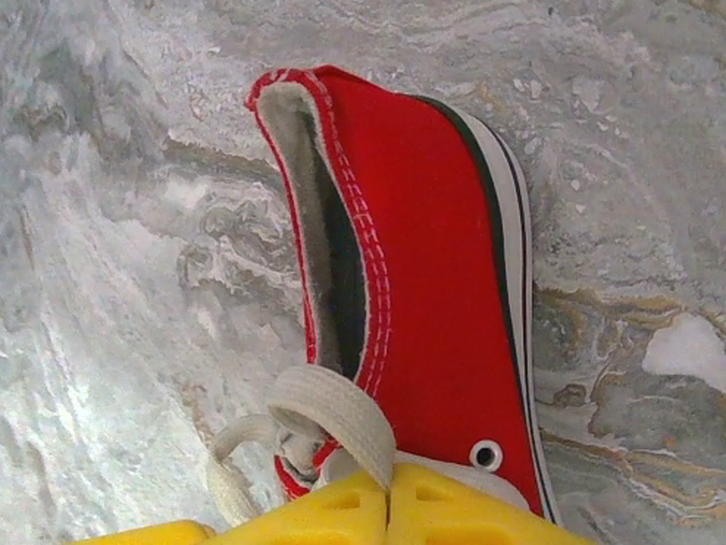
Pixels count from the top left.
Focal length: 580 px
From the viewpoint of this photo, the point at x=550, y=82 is 16.7 centimeters away.
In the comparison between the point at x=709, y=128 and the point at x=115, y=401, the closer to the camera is the point at x=709, y=128.
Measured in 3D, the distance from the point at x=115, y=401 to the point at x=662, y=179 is 29.5 centimeters.
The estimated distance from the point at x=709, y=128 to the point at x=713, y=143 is 0.4 centimeters.
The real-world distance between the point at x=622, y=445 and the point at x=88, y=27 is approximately 36.1 centimeters.
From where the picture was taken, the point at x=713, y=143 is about 14.0 centimeters away.
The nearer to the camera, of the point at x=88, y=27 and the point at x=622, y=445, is the point at x=622, y=445.
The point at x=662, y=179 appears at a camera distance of 14.7 centimeters.
